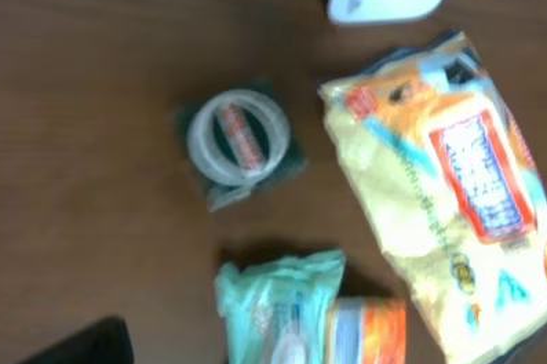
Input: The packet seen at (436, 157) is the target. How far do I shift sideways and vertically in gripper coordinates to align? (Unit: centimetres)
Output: Move 6.2 cm to the right and 4.1 cm down.
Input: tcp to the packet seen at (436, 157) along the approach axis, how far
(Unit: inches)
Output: Roughly 8.0 in ahead of the tips.
